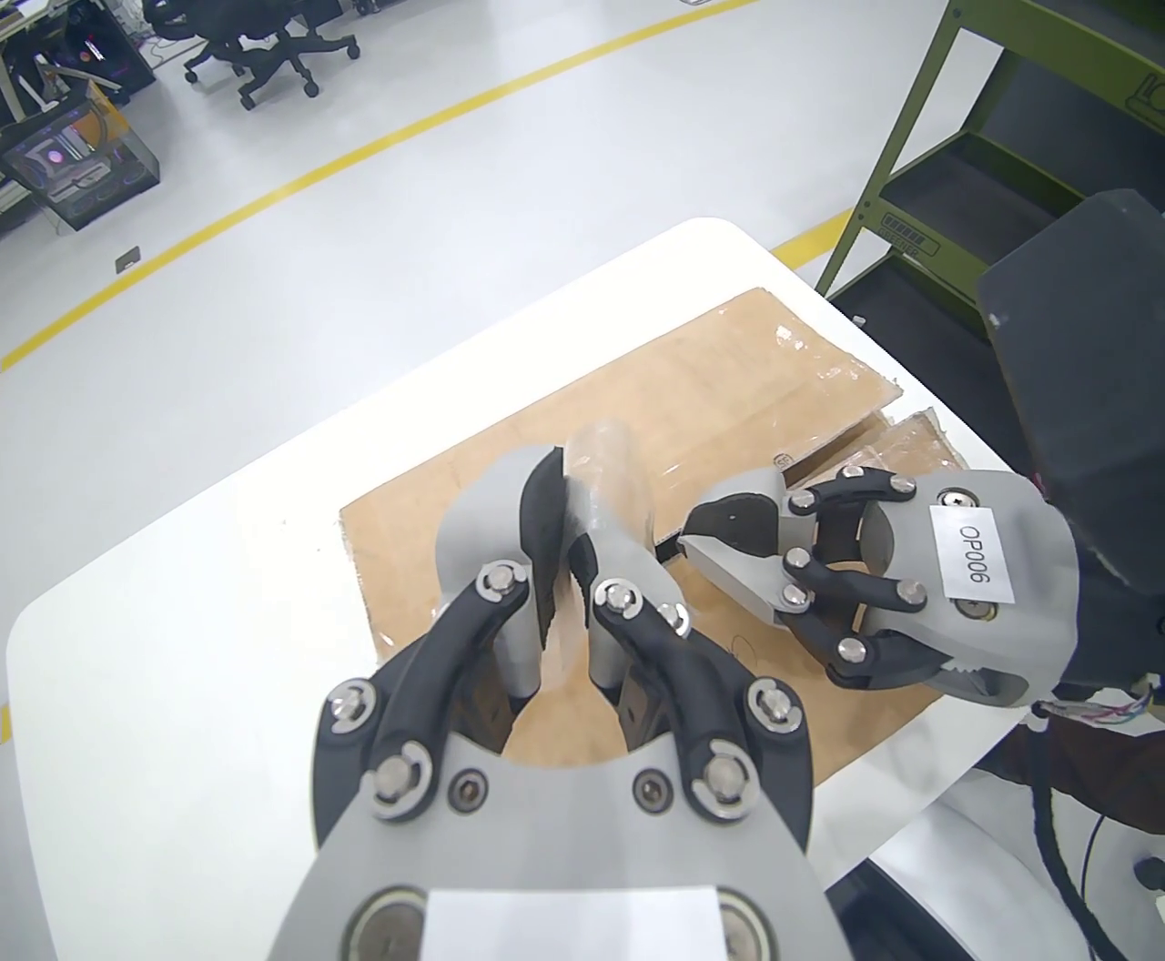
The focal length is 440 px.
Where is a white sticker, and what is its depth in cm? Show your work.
Pixel: (972, 565)
Opposite edges: (939, 559), (1002, 549)
Apparent span = √((1002 - 939)² + (559 - 549)²) = 64 px
Actual span ≈ 2.0 cm
Distance from the camera = focal length · actual span / apparent span = 440 · 2.0 / 64 = 13.8 cm
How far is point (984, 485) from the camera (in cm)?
14.6
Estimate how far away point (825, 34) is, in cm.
177.7
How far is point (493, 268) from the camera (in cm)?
138.0
